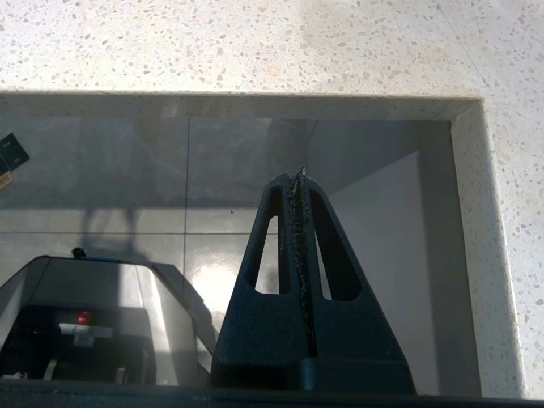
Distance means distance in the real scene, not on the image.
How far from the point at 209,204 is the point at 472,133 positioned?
0.863 metres

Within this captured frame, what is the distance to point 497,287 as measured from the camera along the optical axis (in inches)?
9.08

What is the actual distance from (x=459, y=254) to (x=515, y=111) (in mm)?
120

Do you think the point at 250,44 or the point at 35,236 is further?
the point at 35,236

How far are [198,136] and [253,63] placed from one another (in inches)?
35.45

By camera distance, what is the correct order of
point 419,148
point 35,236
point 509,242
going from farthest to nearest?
point 35,236 → point 419,148 → point 509,242

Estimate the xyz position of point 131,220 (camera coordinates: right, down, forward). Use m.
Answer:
(-0.399, 0.045, 1.026)

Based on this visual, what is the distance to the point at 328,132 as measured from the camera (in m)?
0.758

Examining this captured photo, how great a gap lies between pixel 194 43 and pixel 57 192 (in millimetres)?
978

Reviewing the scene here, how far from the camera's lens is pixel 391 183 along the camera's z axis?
1.457ft

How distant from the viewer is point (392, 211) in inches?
17.35

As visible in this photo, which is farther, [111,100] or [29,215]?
[29,215]

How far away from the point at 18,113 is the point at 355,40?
23.3 cm

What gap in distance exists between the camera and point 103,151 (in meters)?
1.064

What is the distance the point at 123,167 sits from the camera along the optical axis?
3.471ft

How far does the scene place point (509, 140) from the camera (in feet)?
0.783

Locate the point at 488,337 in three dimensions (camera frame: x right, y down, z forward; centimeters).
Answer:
(13.8, 8.5, 23.7)

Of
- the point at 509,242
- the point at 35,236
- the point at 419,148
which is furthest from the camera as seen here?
the point at 35,236

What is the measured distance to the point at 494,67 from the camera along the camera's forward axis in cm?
24.8

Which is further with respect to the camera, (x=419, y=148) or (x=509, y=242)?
(x=419, y=148)

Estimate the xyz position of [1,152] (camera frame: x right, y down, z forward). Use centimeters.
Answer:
(-79.2, -15.0, 103.3)

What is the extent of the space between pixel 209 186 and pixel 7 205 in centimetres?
57.7

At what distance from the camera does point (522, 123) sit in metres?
0.242
